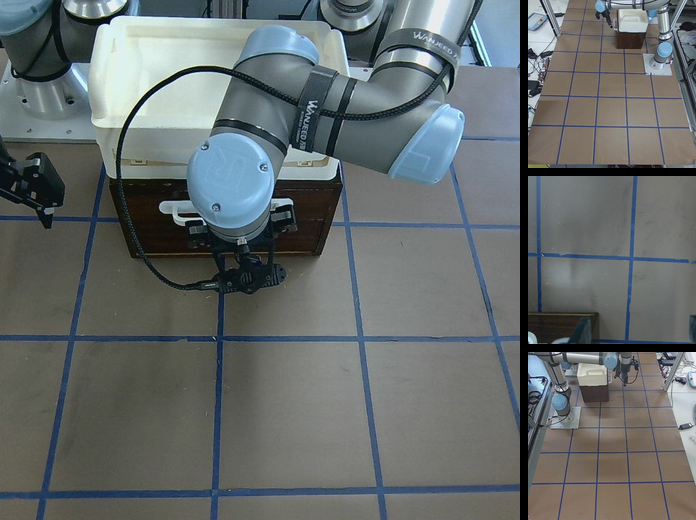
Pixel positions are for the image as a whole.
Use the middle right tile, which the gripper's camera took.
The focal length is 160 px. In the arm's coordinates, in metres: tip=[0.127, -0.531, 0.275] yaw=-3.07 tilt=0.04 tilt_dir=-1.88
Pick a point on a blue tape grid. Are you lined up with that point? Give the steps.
Blue tape grid: at (632, 259)
Going straight down, the gripper lands at: (630, 275)
Error right in the image ≈ 0.007 m
Error up in the image ≈ 0.044 m
Image right, in the arm's axes = (cos(yaw), sin(yaw)) = (cos(-3.07), sin(-3.07)) = (-0.997, -0.072)
Image up, in the arm's axes = (-sin(yaw), cos(yaw)) = (0.072, -0.997)
Move = error right · image right + error up · image up = 0.007 · (-0.997, -0.072) + 0.044 · (0.072, -0.997) = (-0.004, -0.044) m
Goal = tip + move = (0.127, -0.531) + (-0.004, -0.044) = (0.123, -0.575) m
Length of the move = √((-0.004)² + (-0.044)²) = 0.044 m
Lined up (within 0.02 m)? 0.044 ≥ 0.02, so no
